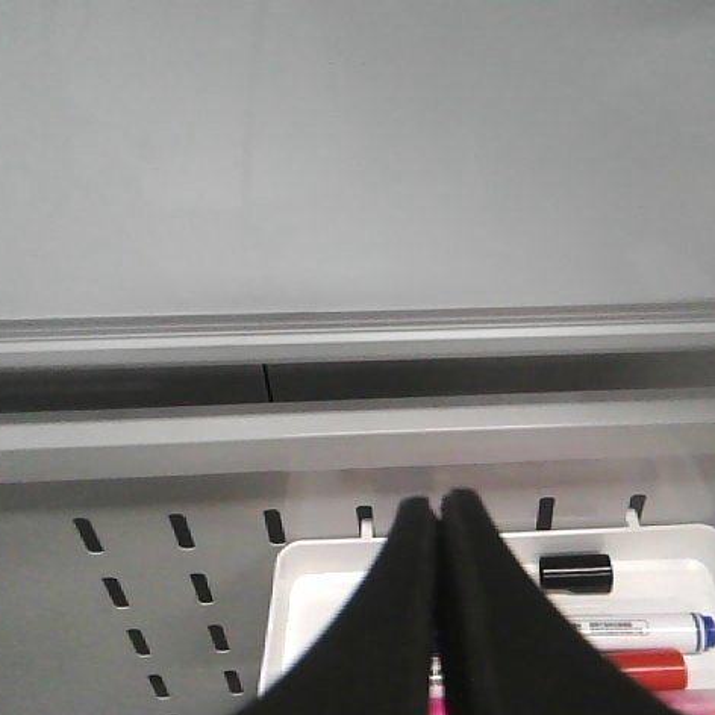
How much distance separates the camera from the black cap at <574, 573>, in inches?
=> 13.1 inches.
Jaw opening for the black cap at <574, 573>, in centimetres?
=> 1.8 centimetres.
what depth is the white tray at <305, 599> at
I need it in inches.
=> 12.8 inches.
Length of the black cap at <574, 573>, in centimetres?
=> 3.3 centimetres.
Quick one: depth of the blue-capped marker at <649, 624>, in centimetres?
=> 31.3 centimetres.
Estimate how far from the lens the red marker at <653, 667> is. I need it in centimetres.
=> 29.8 centimetres.
